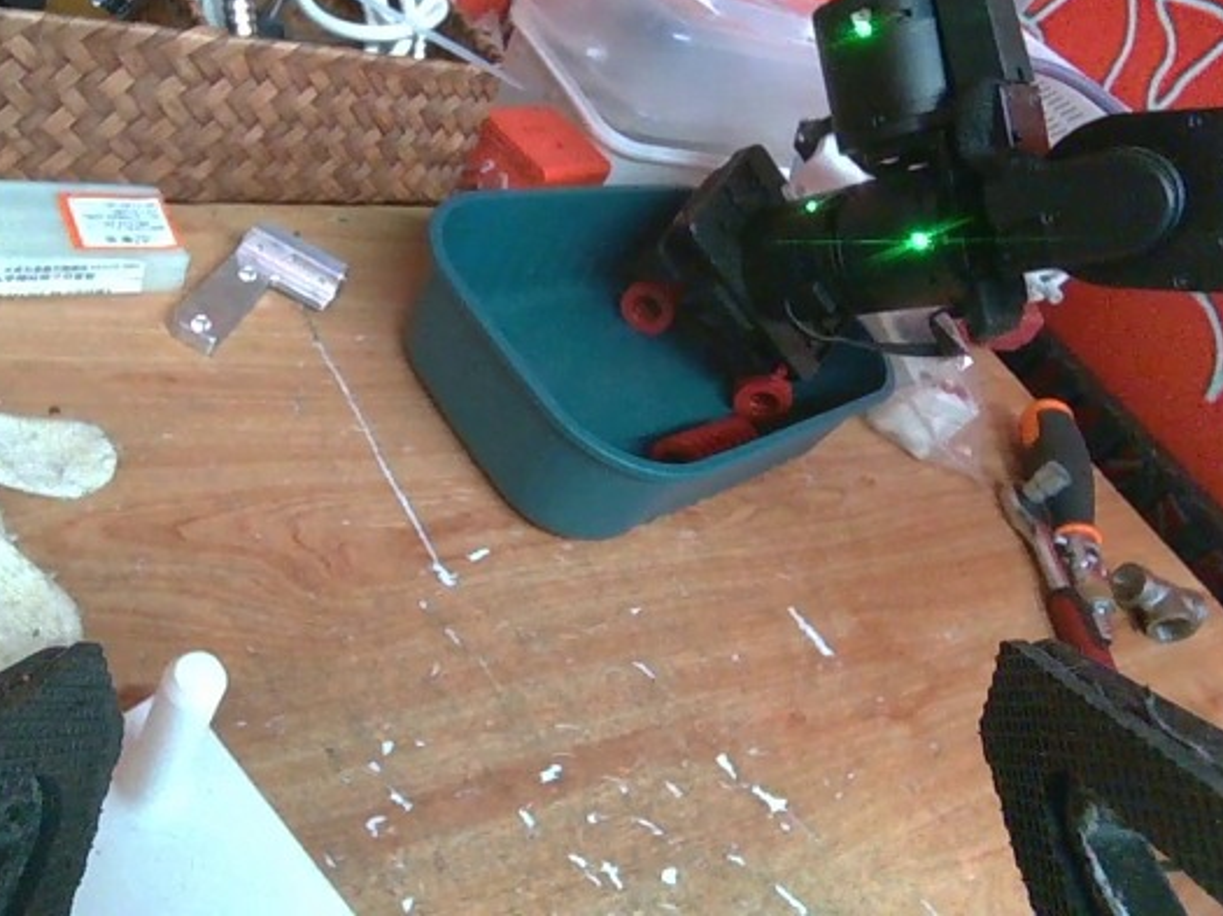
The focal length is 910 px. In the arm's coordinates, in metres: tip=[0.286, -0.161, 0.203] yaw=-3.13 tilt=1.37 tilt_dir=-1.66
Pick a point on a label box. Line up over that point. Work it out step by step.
Label box: at (33, 236)
Where the gripper would land: below the picture
Gap right in the picture ≈ -0.140 m
Gap up in the picture ≈ 0.241 m
Picture right, in the arm's axes = (cos(yaw), sin(yaw)) = (cos(-3.13), sin(-3.13)) = (-1.000, -0.012)
Picture up, in the arm's axes = (-sin(yaw), cos(yaw)) = (0.012, -1.000)
Move = gap right × picture right + gap up × picture up = -0.140 × (-1.000, -0.012) + 0.241 × (0.012, -1.000) = (0.143, -0.239) m
Goal = tip + move = (0.286, -0.161) + (0.143, -0.239) = (0.429, -0.400) m
Length of the move = √(0.143² + (-0.239)²) = 0.279 m
Already lined up (within 0.02 m)? 0.279 ≥ 0.02, so no
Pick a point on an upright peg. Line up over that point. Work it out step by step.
Upright peg: at (192, 693)
Where the gripper would land: below the picture
Gap right in the picture ≈ -0.032 m
Gap up in the picture ≈ 0.054 m
Picture right, in the arm's axes = (cos(yaw), sin(yaw)) = (cos(-3.13), sin(-3.13)) = (-1.000, -0.012)
Picture up, in the arm's axes = (-sin(yaw), cos(yaw)) = (0.012, -1.000)
Move = gap right × picture right + gap up × picture up = -0.032 × (-1.000, -0.012) + 0.054 × (0.012, -1.000) = (0.033, -0.054) m
Goal = tip + move = (0.286, -0.161) + (0.033, -0.054) = (0.319, -0.215) m
Length of the move = √(0.033² + (-0.054)²) = 0.063 m
Already lined up (within 0.02 m)? 0.063 ≥ 0.02, so no
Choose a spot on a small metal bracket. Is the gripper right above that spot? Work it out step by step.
Small metal bracket: at (255, 283)
Where the gripper would land: below the picture
Gap right in the picture ≈ -0.061 m
Gap up in the picture ≈ 0.272 m
Picture right, in the arm's axes = (cos(yaw), sin(yaw)) = (cos(-3.13), sin(-3.13)) = (-1.000, -0.012)
Picture up, in the arm's axes = (-sin(yaw), cos(yaw)) = (0.012, -1.000)
Move = gap right × picture right + gap up × picture up = -0.061 × (-1.000, -0.012) + 0.272 × (0.012, -1.000) = (0.064, -0.271) m
Goal = tip + move = (0.286, -0.161) + (0.064, -0.271) = (0.350, -0.432) m
Length of the move = √(0.064² + (-0.271)²) = 0.278 m
Lined up (within 0.02 m)? 0.278 ≥ 0.02, so no
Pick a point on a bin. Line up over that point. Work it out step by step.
Bin: at (504, 357)
Where the gripper would land: below the picture
Gap right in the picture ≈ 0.035 m
Gap up in the picture ≈ 0.212 m
Picture right, in the arm's axes = (cos(yaw), sin(yaw)) = (cos(-3.13), sin(-3.13)) = (-1.000, -0.012)
Picture up, in the arm's axes = (-sin(yaw), cos(yaw)) = (0.012, -1.000)
Move = gap right × picture right + gap up × picture up = 0.035 × (-1.000, -0.012) + 0.212 × (0.012, -1.000) = (-0.032, -0.212) m
Goal = tip + move = (0.286, -0.161) + (-0.032, -0.212) = (0.254, -0.373) m
Length of the move = √((-0.032)² + (-0.212)²) = 0.214 m
Already lined up (within 0.02 m)? 0.214 ≥ 0.02, so no
